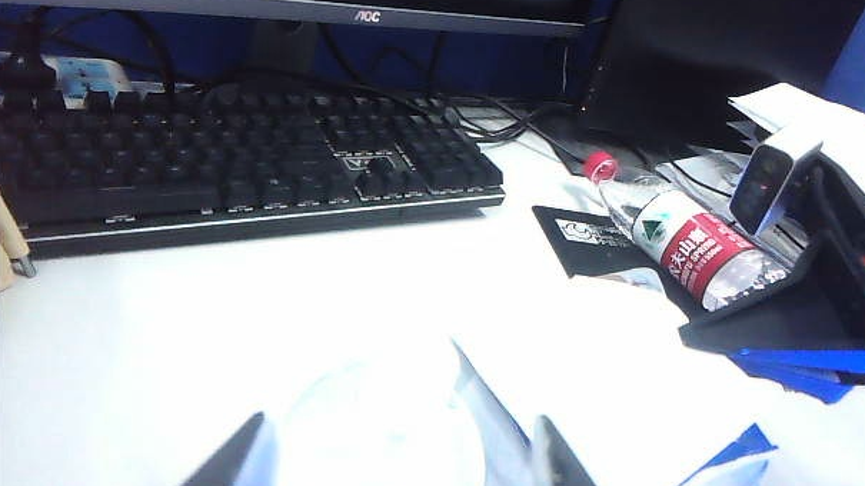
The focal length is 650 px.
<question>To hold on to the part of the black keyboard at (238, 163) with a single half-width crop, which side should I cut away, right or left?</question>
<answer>right</answer>
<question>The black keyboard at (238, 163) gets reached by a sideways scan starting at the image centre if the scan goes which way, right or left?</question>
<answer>left</answer>
